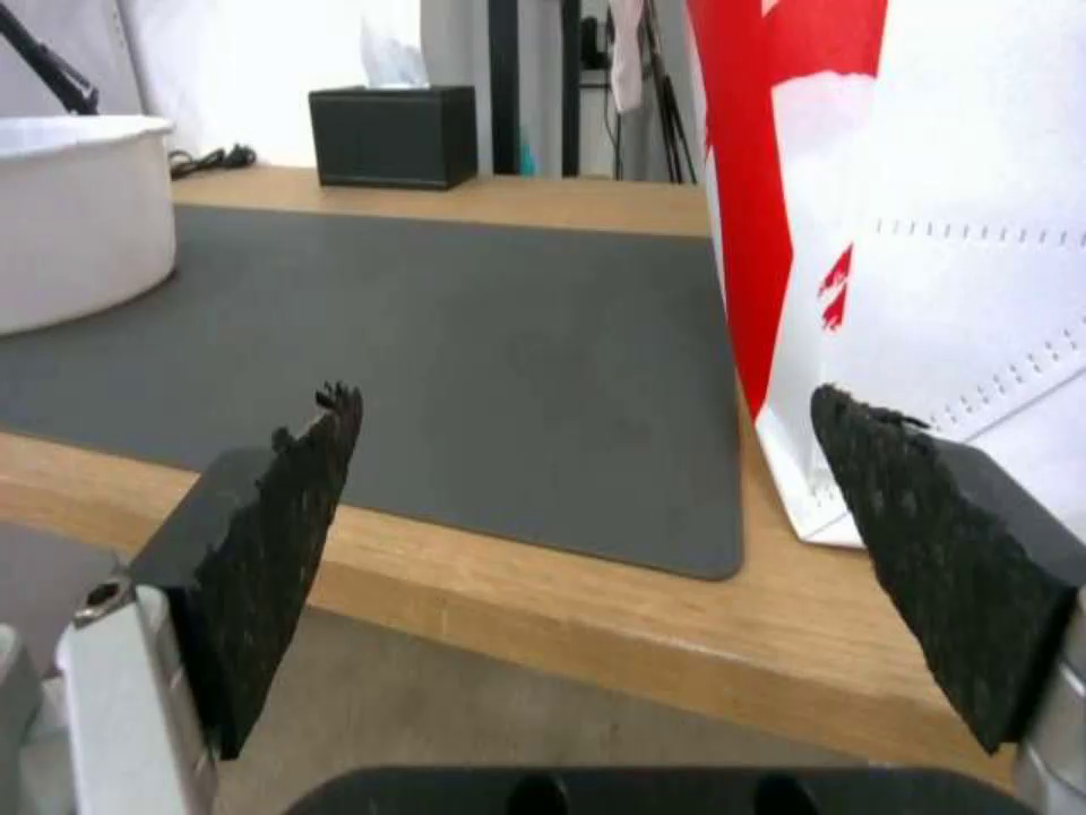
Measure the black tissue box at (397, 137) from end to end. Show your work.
True size: about 22.7 cm
Opposite edges: (315, 139), (475, 137)
Size in pixels = sqrt((475 - 315)^2 + (139 - 137)^2) = 160 px
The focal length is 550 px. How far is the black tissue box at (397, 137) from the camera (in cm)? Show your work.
Depth = focal length * true size / size in pixels = 550 * 22.7 / 160 = 78.0 cm
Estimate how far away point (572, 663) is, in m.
0.219
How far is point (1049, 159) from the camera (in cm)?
18.3
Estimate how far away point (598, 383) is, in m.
0.352
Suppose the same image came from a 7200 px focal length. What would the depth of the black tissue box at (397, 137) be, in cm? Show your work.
Depth = focal length * true size / size in pixels = 7200 * 22.7 / 160 = 1021.5 cm
